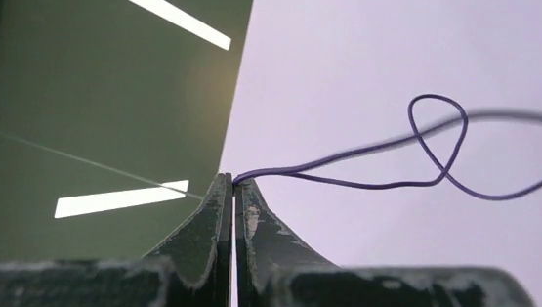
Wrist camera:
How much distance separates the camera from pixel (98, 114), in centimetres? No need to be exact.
102 centimetres
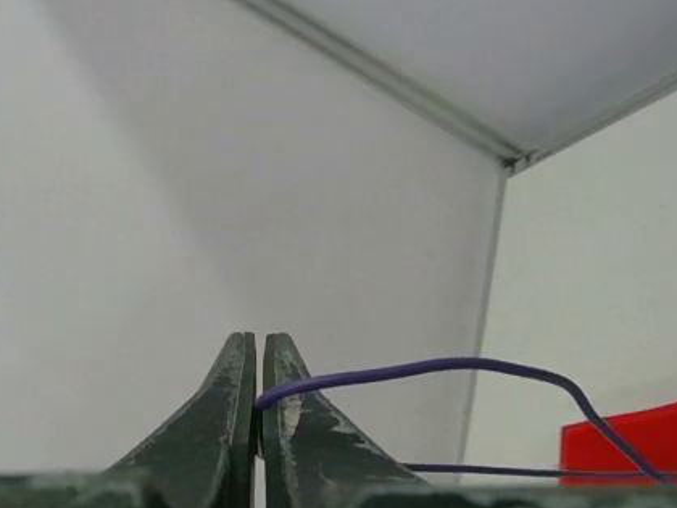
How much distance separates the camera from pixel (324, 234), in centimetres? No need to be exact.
87 centimetres
